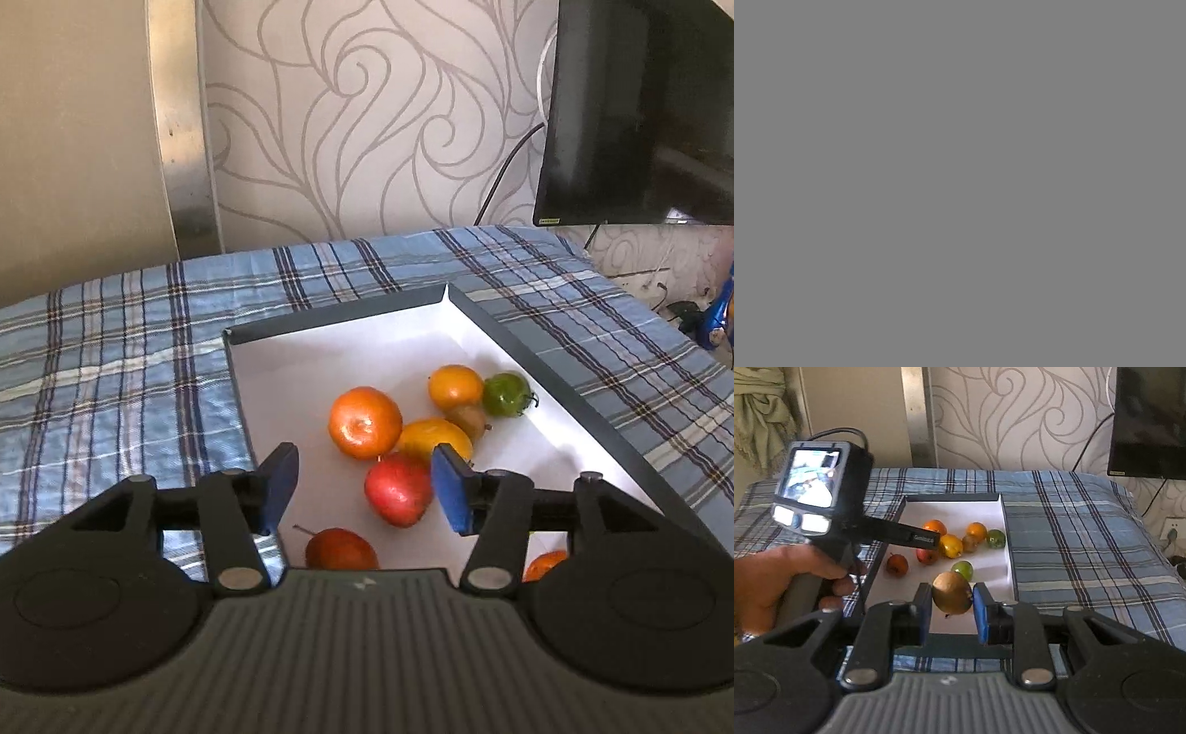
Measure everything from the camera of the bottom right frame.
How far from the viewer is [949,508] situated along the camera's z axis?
52.5 cm

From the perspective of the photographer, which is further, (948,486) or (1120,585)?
(948,486)

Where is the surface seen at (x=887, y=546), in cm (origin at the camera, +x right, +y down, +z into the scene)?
(-10.3, -0.5, 41.9)

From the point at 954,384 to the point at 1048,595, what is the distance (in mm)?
562

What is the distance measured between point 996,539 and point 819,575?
267mm

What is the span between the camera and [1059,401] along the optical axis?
657 mm

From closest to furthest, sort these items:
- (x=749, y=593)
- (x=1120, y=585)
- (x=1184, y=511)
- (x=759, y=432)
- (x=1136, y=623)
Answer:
(x=749, y=593) < (x=1136, y=623) < (x=1120, y=585) < (x=759, y=432) < (x=1184, y=511)

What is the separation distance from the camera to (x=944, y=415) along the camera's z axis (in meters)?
0.713

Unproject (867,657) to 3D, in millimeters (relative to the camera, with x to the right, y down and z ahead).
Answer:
(-21, 26, 66)

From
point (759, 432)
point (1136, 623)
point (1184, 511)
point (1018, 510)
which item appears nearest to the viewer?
point (1136, 623)

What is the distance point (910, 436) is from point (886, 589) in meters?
0.456

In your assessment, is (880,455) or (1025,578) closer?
(1025,578)

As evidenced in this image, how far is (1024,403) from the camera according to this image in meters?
0.672

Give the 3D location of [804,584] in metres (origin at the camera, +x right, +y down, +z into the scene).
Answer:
(-0.126, 0.031, 0.222)

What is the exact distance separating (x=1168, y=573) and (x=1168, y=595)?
0.059 meters

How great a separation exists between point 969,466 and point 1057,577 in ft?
1.621

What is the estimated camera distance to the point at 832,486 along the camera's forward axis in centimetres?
20.4

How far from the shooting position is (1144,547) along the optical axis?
42.5 cm

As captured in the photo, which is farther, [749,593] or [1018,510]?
[1018,510]

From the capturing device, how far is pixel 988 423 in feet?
2.348

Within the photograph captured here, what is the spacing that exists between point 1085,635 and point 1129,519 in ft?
1.690

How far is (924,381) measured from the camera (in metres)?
0.614

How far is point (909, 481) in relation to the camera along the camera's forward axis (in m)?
0.629
